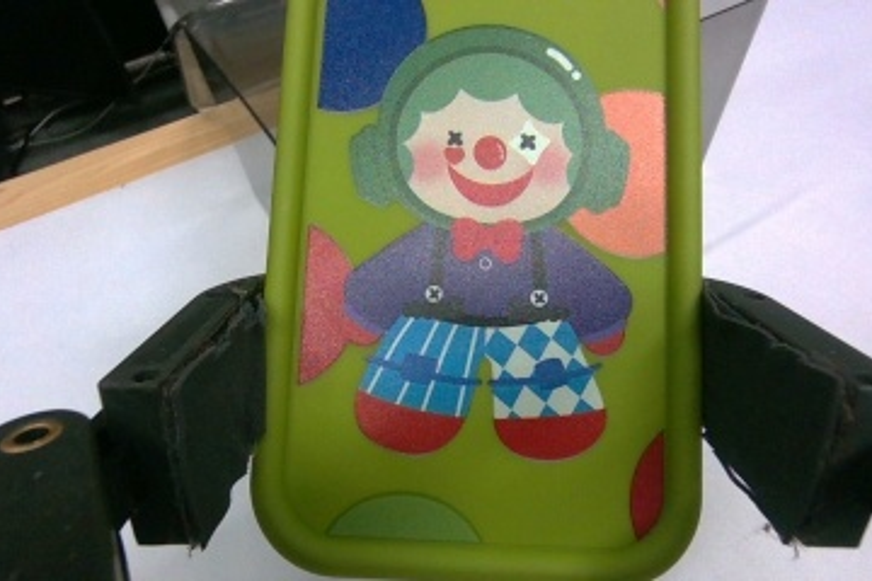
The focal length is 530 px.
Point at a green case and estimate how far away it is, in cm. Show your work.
Position in the image: (480, 444)
Endpoints: (267, 289), (698, 289)
Size in the image = 698 − 267 = 431 px
Actual size ≈ 6.9 cm
Depth = focal length × actual size ÷ size in the image = 530 × 6.9 ÷ 431 = 8.5 cm
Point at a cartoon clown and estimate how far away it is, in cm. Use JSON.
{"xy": [488, 148], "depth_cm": 8.7}
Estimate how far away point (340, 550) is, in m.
0.081
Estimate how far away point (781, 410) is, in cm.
6.6
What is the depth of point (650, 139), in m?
0.087
